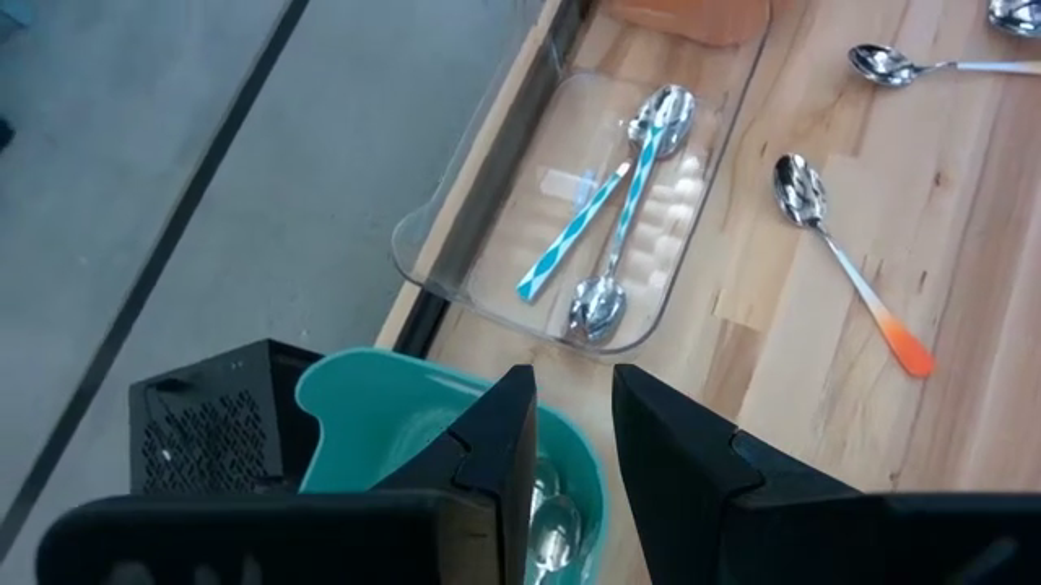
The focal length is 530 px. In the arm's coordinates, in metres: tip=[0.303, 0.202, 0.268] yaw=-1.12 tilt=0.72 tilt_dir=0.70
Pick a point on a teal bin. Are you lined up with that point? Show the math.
Teal bin: pixel (366, 408)
Where the gripper would land if it went straight down: (627, 455)
Offset right in the picture ≈ -0.164 m
Offset up in the picture ≈ 0.028 m
Picture right, in the arm's axes = (cos(yaw), sin(yaw)) = (cos(-1.12), sin(-1.12)) = (0.436, -0.900)
Picture up, in the arm's axes = (-sin(yaw), cos(yaw)) = (0.900, 0.436)
Move = offset right × picture right + offset up × picture up = -0.164 × (0.436, -0.900) + 0.028 × (0.900, 0.436) = (-0.046, 0.160) m
New position = tip + move = (0.303, 0.202) + (-0.046, 0.160) = (0.257, 0.362) m
Length of the move = √((-0.046)² + 0.160²) = 0.166 m
Lined up (within 0.02 m)? 0.166 ≥ 0.02, so no
